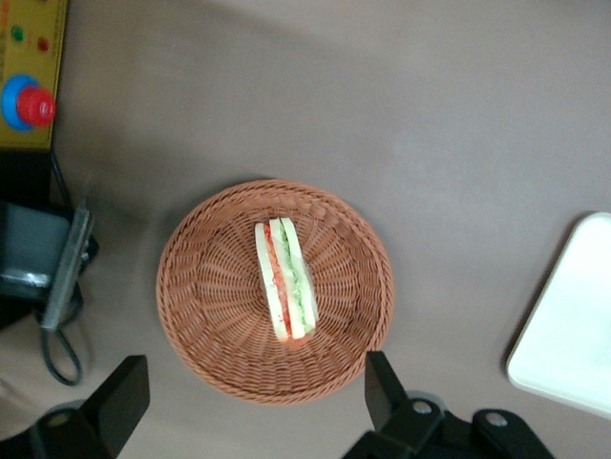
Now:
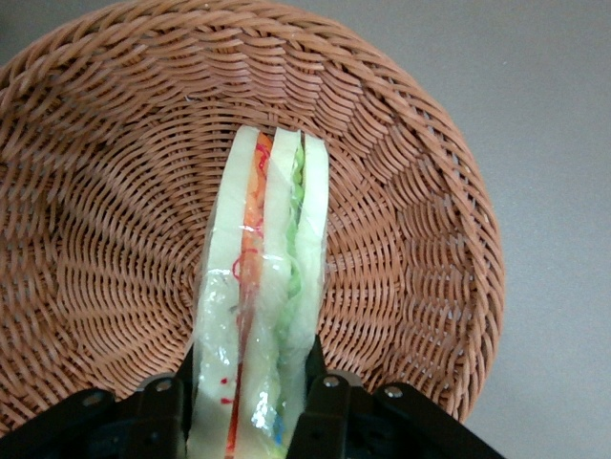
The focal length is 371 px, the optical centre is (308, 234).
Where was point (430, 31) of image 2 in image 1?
[314, 146]
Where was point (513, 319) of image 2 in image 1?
[413, 250]
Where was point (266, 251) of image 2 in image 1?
[282, 270]
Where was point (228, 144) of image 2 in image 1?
[252, 231]
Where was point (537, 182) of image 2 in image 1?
[393, 186]
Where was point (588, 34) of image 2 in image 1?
[382, 118]
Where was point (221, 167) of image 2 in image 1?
[253, 241]
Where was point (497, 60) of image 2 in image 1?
[349, 145]
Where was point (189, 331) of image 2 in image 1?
[269, 315]
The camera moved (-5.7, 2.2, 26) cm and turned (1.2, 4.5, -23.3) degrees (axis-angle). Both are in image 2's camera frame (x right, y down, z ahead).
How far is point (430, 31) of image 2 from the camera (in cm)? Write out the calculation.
Match in image 1: (314, 146)
Lens distortion: small
With the camera's turn undone = (314, 146) rotated by (-1.2, -4.5, 23.3) degrees = (318, 158)
Disparity in y = 158 - 31 = 127 px
Pixels from centre = 158 - 234 = -76 px
Depth = (focal length · move down - pixels from centre · move ahead) / disparity = (371 · 2.2 - (-76) · 26) / 127 = (816.2 - (-1976)) / 127 = 2792.2 / 127 = 22.0 cm
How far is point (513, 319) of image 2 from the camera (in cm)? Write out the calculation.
Match in image 1: (413, 250)
Lens distortion: small
With the camera's turn undone = (413, 250) rotated by (-1.2, -4.5, 23.3) degrees = (367, 291)
Disparity in x = 367 - 513 = -146 px
Pixels from centre = 367 - 308 = 59 px
Depth = (focal length · move right - pixels from centre · move ahead) / disparity = (371 · (-5.7) - 59 · 26) / (-146) = (-2114.7 - 1534) / (-146) = -3648.7 / (-146) = 25.0 cm
